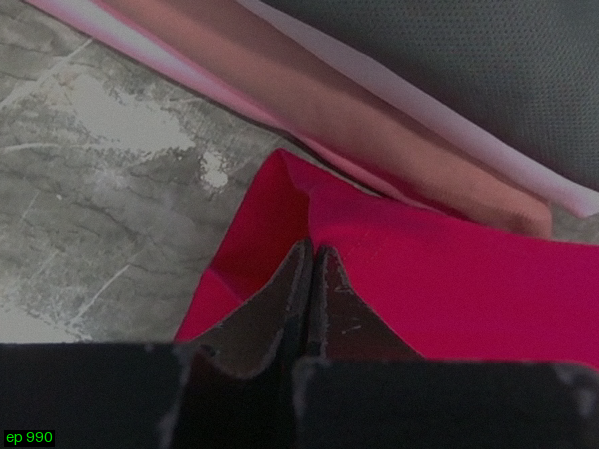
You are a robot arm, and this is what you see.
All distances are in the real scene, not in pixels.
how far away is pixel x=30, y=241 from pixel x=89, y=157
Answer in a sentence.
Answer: The distance is about 0.038 meters.
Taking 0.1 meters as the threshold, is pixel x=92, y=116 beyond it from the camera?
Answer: Yep.
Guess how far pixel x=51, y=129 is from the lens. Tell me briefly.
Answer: 0.206 meters from the camera.
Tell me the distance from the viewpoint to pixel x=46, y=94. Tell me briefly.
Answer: 0.205 meters, roughly.
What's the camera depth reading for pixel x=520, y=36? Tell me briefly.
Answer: Somewhere near 0.129 meters.
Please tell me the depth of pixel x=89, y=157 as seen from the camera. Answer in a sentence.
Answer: Its depth is about 0.210 meters.
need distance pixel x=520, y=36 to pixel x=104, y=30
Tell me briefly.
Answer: Roughly 0.146 meters.
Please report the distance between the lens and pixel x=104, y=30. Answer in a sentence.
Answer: That's 0.195 meters.
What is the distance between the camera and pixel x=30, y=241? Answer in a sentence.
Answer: Pixel x=30, y=241 sits about 0.208 meters away.
